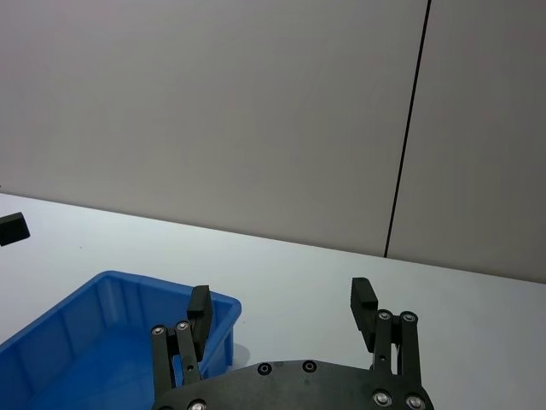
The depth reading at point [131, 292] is 38 centimeters.
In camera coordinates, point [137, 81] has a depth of 59 centimeters.
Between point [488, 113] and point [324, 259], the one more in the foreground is point [488, 113].
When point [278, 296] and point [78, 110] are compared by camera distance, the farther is point [78, 110].
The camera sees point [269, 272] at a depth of 52 centimeters.
